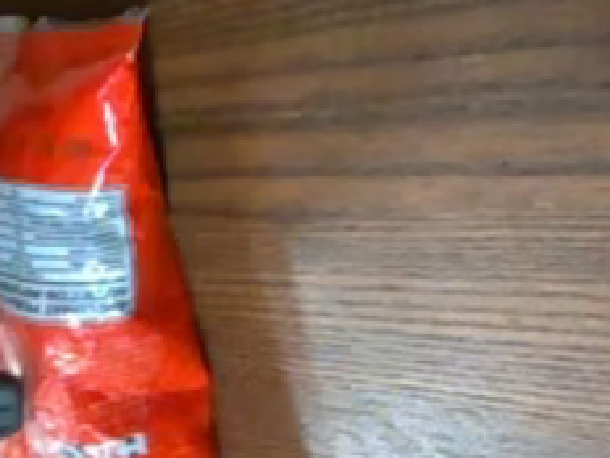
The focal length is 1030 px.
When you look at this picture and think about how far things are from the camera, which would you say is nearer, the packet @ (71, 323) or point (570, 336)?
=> point (570, 336)
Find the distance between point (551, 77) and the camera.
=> 167 mm
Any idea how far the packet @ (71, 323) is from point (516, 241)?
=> 100 mm
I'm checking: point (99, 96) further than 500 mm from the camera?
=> no
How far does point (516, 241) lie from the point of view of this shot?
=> 182 mm
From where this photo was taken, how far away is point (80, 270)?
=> 221 mm
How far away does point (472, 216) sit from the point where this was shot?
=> 186 mm
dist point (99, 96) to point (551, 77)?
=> 89 mm
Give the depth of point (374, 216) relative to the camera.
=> 200 mm
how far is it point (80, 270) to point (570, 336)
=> 100 mm
